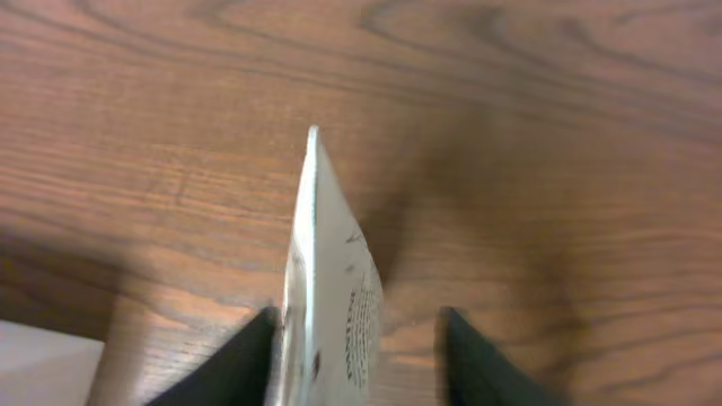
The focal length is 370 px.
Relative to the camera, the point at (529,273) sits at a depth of 26.0cm.
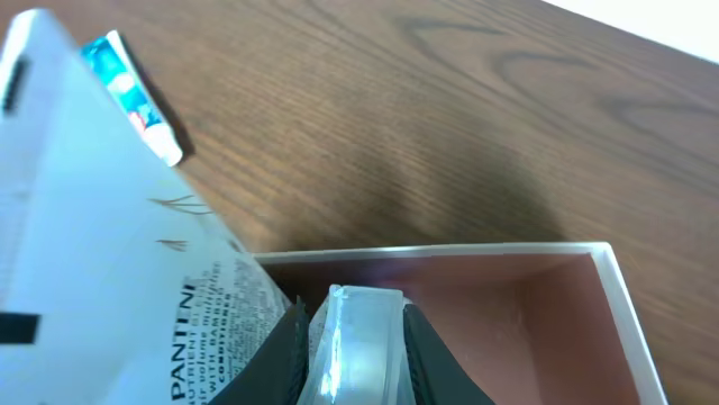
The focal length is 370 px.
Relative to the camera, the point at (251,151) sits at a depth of 27.5cm.
